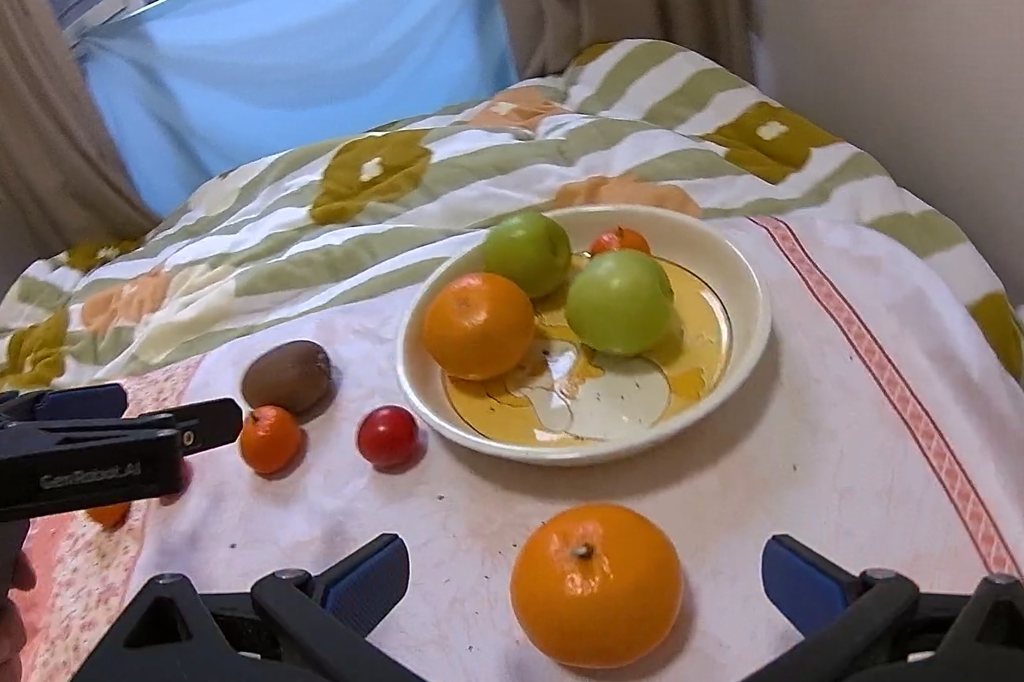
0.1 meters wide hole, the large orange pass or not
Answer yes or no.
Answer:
yes
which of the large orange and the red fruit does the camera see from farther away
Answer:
the red fruit
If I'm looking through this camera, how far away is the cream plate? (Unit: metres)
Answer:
roughly 0.274 meters
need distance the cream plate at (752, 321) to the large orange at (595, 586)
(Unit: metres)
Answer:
roughly 0.162 meters
